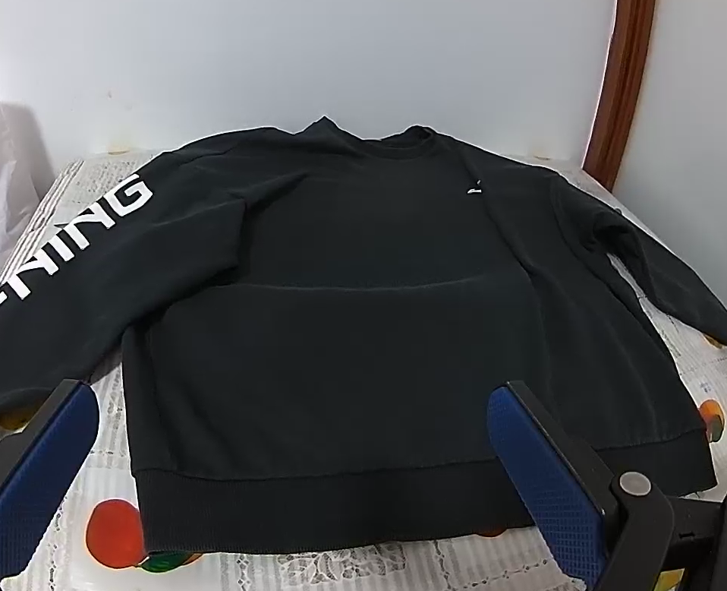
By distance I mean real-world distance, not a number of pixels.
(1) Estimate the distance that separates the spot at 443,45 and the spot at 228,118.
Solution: Roughly 364 millimetres
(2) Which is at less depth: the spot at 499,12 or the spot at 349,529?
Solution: The spot at 349,529
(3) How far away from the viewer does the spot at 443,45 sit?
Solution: Roughly 659 millimetres
